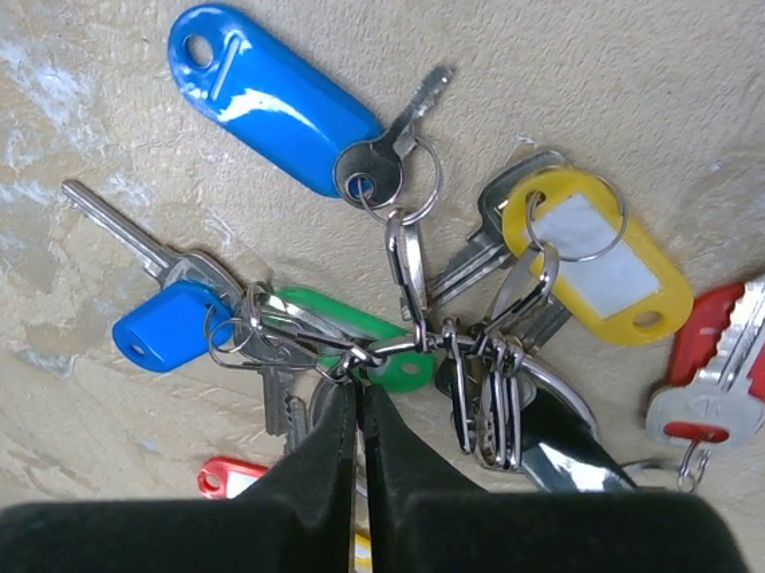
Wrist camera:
> Which way sideways should the blue-tagged key at (251, 86) move so that it sits halfway across the photo horizontally?
Right
> The red tag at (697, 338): which way does the silver key at (373, 161) have to move to get there, right or left?
Right
> Is the blue-tagged key at (251, 86) narrower than 10 mm or not? True or false?
False
> On screen, must the red tag move down or up to reach the blue-tagged key at (251, 86)?
Up
> Which way does the silver key at (373, 161) have to go in the picture to reach the red tag? Up or down?
Down
